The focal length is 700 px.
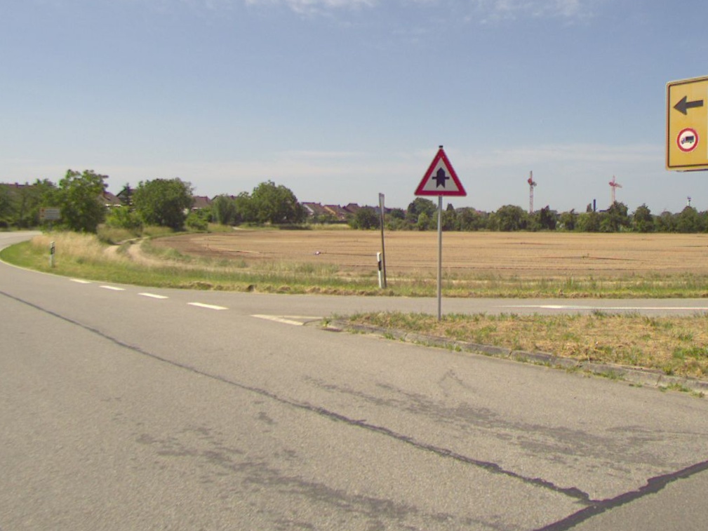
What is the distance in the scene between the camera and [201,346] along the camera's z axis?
950cm

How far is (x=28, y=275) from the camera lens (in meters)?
24.5

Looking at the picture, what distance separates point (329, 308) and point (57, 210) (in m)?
54.5

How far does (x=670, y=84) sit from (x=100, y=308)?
11.2 meters

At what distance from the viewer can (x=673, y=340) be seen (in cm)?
871

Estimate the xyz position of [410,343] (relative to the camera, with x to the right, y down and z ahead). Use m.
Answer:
(0.80, 1.05, 9.84)

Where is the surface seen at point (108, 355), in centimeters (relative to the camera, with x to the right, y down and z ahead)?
(-303, 106, 895)

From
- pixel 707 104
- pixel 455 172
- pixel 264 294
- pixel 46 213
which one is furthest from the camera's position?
pixel 46 213

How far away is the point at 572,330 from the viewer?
31.6ft

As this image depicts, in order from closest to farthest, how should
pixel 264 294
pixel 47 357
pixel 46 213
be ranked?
pixel 47 357, pixel 264 294, pixel 46 213

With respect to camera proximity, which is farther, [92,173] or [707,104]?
[92,173]

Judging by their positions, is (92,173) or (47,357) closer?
(47,357)

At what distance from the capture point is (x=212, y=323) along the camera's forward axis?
12046 mm

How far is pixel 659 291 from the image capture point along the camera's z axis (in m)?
17.8

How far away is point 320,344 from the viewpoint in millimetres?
9647

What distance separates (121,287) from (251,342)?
37.4 ft

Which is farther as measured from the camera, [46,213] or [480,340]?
[46,213]

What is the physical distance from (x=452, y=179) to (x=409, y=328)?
233 cm

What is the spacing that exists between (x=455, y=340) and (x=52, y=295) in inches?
448

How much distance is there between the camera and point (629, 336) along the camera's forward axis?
9097 mm

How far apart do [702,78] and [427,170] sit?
416 centimetres

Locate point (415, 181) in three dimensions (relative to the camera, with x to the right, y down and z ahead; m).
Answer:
(0.98, -1.27, 10.78)

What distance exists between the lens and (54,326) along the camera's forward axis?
11622mm
